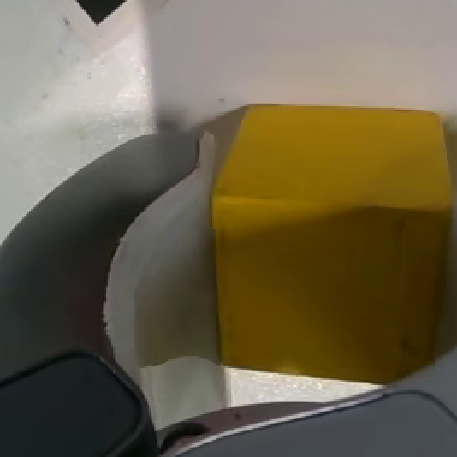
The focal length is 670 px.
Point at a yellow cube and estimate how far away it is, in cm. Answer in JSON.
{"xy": [331, 197], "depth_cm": 10.5}
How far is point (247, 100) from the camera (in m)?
0.14
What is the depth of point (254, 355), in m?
0.12
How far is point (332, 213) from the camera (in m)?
0.10
